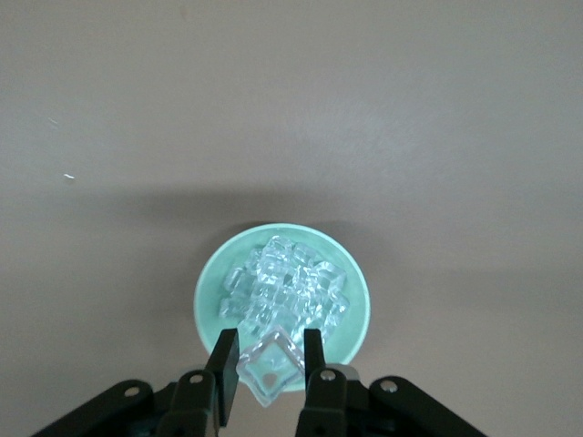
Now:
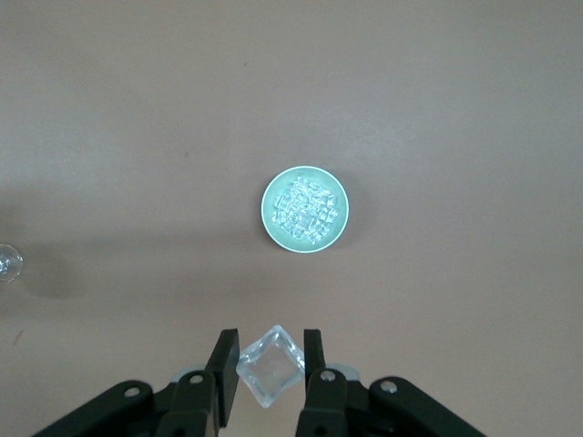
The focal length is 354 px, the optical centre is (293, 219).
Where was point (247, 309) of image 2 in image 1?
out of view
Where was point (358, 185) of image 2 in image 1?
[384, 254]
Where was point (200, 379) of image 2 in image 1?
on the gripper
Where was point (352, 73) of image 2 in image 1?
[385, 41]
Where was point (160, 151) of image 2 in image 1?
[18, 173]
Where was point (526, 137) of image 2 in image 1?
out of view
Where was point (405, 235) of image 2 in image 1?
[464, 346]
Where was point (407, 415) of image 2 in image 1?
on the gripper
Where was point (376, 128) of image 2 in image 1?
[425, 151]
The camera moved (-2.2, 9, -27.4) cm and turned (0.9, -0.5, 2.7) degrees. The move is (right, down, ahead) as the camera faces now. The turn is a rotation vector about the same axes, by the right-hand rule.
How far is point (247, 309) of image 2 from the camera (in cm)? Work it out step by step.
Same point in image 1: out of view, so can't triangulate
Depth ≈ 61.9 cm
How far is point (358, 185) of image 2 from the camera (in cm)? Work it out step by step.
Same point in image 1: (384, 254)
Lens distortion: small
Without the rotation = (384, 254) rotated by (-0.9, 0.5, -2.7) degrees = (389, 255)
Parallax in y = 255 - 185 = 70 px
Pixels from centre = 255 - 219 = 36 px
Depth = (focal length * move down - pixels from centre * move ahead) / parallax = (354 * 9 - 36 * (-27.4)) / 70 = (3186 - (-986.4)) / 70 = 4172.4 / 70 = 59.6 cm
